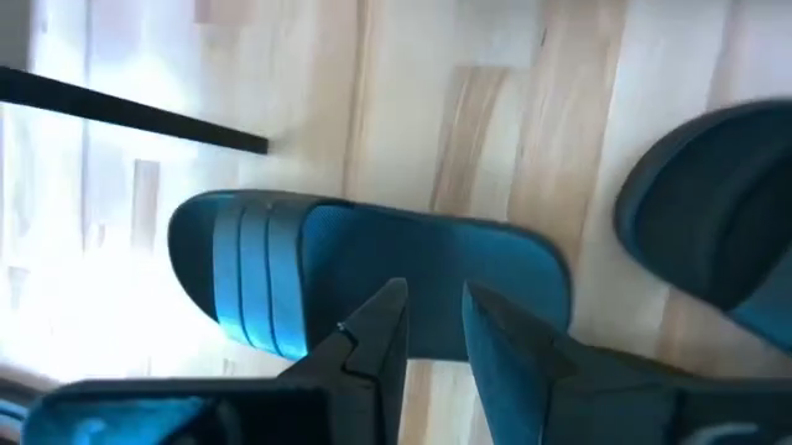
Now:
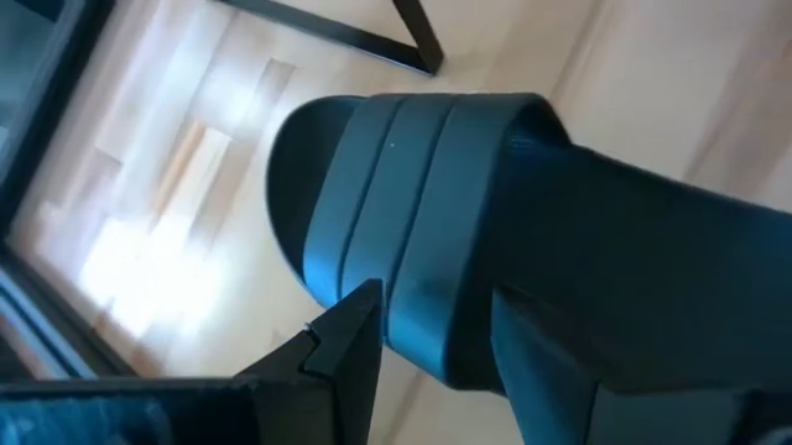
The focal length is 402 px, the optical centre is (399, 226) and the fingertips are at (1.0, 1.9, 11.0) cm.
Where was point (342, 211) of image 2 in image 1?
[231, 294]
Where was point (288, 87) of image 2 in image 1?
[160, 182]
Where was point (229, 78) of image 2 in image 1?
[106, 185]
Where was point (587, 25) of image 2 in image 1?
[355, 97]
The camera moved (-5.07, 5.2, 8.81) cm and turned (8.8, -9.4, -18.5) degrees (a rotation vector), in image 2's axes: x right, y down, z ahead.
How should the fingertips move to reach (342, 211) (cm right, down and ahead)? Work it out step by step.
In image 1: (231, 294)
Lens distortion: small
Corrected for the turn = (231, 294) rotated by (-8.8, 9.4, 18.5) degrees = (278, 307)
Disparity in y = 307 - 211 = 96 px
Pixels from centre = 307 - 226 = 81 px
Depth = (focal length * move down - pixels from centre * move ahead) / disparity = (402 * 5.2 - 81 * 8.81) / 96 = (2090.4 - 713.61) / 96 = 1376.79 / 96 = 14.3 cm
Right of the camera = (x - centre x) * depth / focal length = (342 - 399) * 14.3 / 402 = -2.0 cm
Down from the camera = (y - centre y) * depth / focal length = (211 - 226) * 14.3 / 402 = -0.5 cm
Offset = (right, down, depth) - fingertips = (-2.0, -0.5, 14.3) - (1.0, 1.9, 11.0) = (-3.0, -2.4, 3.3) cm
Between the fingers? no
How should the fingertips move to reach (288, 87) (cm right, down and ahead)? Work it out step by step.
In image 1: (160, 182)
Lens distortion: small
Corrected for the turn = (160, 182) rotated by (-8.8, 9.4, 18.5) degrees = (258, 187)
Disparity in y = 187 - 87 = 100 px
Pixels from centre = 187 - 226 = -39 px
Depth = (focal length * move down - pixels from centre * move ahead) / disparity = (402 * 5.2 - (-39) * 8.81) / 100 = (2090.4 - (-343.59)) / 100 = 2433.99 / 100 = 24.3 cm
Right of the camera = (x - centre x) * depth / focal length = (288 - 399) * 24.3 / 402 = -6.7 cm
Down from the camera = (y - centre y) * depth / focal length = (87 - 226) * 24.3 / 402 = -8.4 cm
Offset = (right, down, depth) - fingertips = (-6.7, -8.4, 24.3) - (1.0, 1.9, 11.0) = (-7.7, -10.3, 13.3) cm
Between the fingers? no
